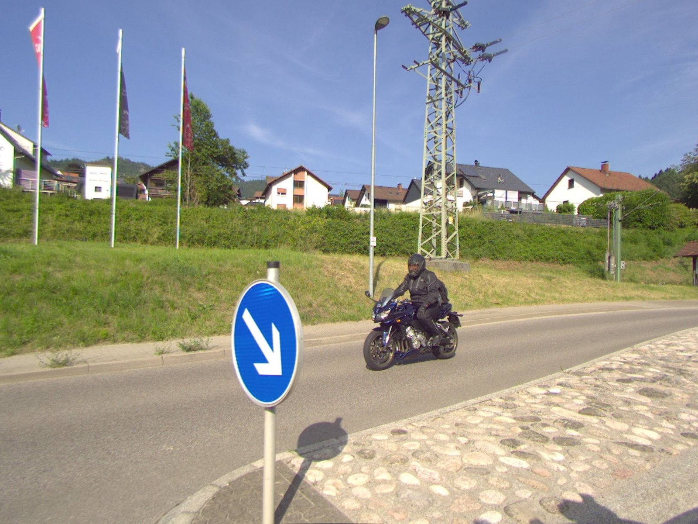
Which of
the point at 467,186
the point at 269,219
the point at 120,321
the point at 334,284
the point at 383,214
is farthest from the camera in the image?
the point at 467,186

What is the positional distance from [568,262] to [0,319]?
44049 mm

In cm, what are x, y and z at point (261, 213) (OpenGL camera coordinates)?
(-775, 409, -3784)

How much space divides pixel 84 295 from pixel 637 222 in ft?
184

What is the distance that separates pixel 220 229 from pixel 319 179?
47881 millimetres

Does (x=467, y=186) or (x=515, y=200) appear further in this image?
(x=467, y=186)

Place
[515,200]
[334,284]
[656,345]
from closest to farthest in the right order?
[656,345] < [334,284] < [515,200]

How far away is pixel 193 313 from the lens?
8.84 m

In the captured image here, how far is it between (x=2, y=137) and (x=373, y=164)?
43.7 m

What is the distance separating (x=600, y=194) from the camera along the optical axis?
189 ft

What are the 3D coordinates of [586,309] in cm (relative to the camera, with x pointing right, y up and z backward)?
(900, -174, -1658)

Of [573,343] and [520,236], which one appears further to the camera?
[520,236]

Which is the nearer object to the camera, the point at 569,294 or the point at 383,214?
the point at 569,294

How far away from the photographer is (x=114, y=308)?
7.95 metres

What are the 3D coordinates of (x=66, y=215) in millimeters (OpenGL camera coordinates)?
(-20768, 3246, -30990)

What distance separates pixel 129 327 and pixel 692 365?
338 inches

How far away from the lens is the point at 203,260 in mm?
10714

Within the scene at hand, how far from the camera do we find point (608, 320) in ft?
43.0

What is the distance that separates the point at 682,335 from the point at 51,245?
43.8 ft

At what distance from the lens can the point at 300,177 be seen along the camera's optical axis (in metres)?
79.1

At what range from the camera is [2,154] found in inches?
1562

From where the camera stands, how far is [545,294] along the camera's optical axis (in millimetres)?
19826

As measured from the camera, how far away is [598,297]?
21.0 metres
